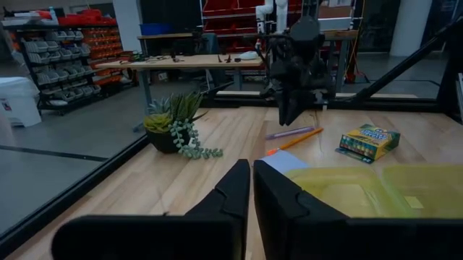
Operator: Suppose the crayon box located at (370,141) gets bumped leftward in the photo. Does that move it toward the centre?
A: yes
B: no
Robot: A
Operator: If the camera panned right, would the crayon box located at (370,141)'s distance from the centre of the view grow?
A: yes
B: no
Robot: B
